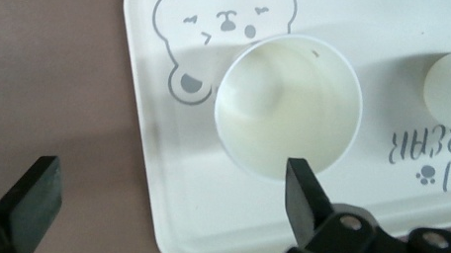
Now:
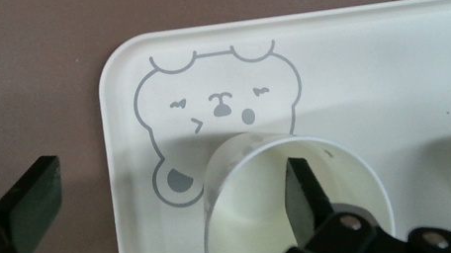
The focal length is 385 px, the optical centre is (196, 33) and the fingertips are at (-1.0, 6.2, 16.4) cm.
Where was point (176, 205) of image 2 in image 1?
[188, 103]
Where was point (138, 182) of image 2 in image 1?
[157, 84]
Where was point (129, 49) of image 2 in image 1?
out of view
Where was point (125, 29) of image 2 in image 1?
out of view
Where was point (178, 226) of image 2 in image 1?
[190, 121]
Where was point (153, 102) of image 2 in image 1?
[169, 17]
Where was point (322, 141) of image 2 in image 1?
[310, 39]
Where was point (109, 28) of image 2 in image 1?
out of view
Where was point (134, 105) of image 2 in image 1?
[152, 19]
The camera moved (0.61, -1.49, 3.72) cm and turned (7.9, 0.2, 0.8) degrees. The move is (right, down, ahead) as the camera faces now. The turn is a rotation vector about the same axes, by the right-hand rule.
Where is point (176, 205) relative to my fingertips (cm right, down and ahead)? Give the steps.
Match in image 1: (188, 103)
Lens distortion: small
Without the rotation = (188, 103) rotated by (-7.9, -0.2, -0.8) degrees = (188, 160)
Disparity in y = 160 - 205 = -45 px
Pixels from centre = 160 - 33 = 127 px
Depth = (focal length · move down - pixels from centre · move ahead) / disparity = (385 · (-1.49) - 127 · 3.72) / (-45) = (-573.65 - 472.44) / (-45) = -1046.09 / (-45) = 23.2 cm
Right of the camera = (x - centre x) · depth / focal length = (176 - 196) · 23.2 / 385 = -1.2 cm
Down from the camera = (y - centre y) · depth / focal length = (205 - 33) · 23.2 / 385 = 10.4 cm
From the fingertips = (right, down, depth) - fingertips = (-1.2, 10.4, 23.2) - (-1.0, 6.2, 16.4) = (-0.2, 4.2, 6.8) cm
Would the fingertips close on that exact spot? no
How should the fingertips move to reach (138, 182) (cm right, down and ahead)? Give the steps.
Match in image 1: (157, 84)
Lens distortion: small
Without the rotation = (157, 84) rotated by (-7.9, -0.2, -0.8) degrees = (156, 140)
Disparity in y = 140 - 182 = -42 px
Pixels from centre = 140 - 33 = 107 px
Depth = (focal length · move down - pixels from centre · move ahead) / disparity = (385 · (-1.49) - 107 · 3.72) / (-42) = (-573.65 - 398.04) / (-42) = -971.69 / (-42) = 23.1 cm
Right of the camera = (x - centre x) · depth / focal length = (138 - 196) · 23.1 / 385 = -3.5 cm
Down from the camera = (y - centre y) · depth / focal length = (182 - 33) · 23.1 / 385 = 8.9 cm
From the fingertips = (right, down, depth) - fingertips = (-3.5, 8.9, 23.1) - (-1.0, 6.2, 16.4) = (-2.5, 2.7, 6.7) cm
Would the fingertips close on that exact spot? no
